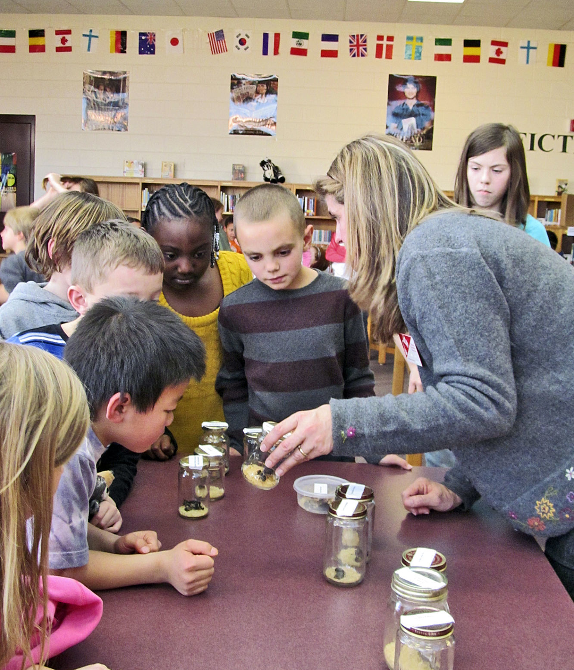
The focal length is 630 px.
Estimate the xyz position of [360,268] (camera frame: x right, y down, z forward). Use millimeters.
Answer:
(139, -126, 1205)

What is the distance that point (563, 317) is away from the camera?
1.00 metres

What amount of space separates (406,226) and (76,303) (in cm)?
82

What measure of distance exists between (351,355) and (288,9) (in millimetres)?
6825

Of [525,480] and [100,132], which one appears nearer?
[525,480]

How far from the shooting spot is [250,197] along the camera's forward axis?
5.88 feet

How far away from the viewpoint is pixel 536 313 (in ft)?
3.25

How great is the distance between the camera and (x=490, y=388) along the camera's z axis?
37.4 inches

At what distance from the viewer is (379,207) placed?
1153mm

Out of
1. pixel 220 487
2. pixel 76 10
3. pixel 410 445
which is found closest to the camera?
pixel 410 445

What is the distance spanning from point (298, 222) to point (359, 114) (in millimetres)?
6670

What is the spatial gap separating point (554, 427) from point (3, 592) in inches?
32.3

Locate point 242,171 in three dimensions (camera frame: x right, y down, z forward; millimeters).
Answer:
(-555, -2054, 7930)

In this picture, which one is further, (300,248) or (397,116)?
(397,116)

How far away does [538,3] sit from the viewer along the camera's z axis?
700cm

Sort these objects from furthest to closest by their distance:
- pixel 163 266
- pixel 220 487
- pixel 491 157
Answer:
1. pixel 491 157
2. pixel 163 266
3. pixel 220 487

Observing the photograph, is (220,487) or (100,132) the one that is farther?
(100,132)

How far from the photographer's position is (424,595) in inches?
29.4

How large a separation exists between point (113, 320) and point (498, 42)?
8081mm

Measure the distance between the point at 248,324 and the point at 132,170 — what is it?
22.1ft

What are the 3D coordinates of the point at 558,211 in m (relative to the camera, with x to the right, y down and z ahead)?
(3.34, -1.52, 7.75)

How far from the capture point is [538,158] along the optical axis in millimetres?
7898

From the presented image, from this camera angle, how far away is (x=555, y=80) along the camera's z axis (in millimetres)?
7824
